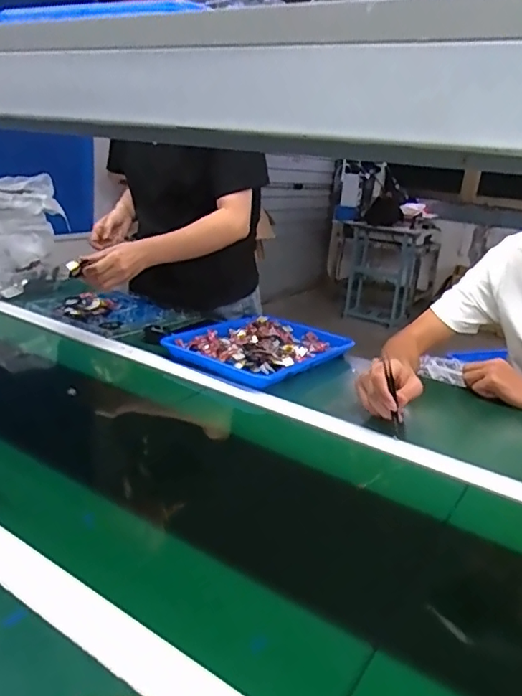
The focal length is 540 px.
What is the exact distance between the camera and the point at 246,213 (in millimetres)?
1100

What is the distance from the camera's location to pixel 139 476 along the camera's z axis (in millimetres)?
1466

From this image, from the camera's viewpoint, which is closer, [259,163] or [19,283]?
[259,163]

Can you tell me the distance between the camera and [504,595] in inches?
36.64

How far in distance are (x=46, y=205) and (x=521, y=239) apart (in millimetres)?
1108

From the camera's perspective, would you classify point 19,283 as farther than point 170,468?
No

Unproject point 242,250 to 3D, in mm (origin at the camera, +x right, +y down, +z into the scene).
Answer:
(-39, -207, 1152)

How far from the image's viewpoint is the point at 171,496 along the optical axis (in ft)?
4.907

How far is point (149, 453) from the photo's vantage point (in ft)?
4.686

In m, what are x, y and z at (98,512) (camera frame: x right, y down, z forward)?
(-0.163, 0.165, 0.544)

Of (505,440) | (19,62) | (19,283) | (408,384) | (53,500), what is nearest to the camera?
(19,62)

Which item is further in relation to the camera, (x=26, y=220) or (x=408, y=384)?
(x=26, y=220)

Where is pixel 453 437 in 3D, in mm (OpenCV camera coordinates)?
(331, 154, 933)

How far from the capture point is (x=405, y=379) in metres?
0.763

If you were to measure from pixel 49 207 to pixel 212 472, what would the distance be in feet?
2.666

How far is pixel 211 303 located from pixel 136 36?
36.70 inches

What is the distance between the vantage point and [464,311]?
0.991m

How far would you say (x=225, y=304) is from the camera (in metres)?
1.201

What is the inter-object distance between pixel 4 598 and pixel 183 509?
3.646 feet

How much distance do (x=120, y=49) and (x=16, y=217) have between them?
3.962 feet

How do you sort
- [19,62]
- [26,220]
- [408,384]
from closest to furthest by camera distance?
1. [19,62]
2. [408,384]
3. [26,220]

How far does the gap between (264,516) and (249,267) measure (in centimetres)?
72.1

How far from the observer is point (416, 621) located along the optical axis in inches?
37.61
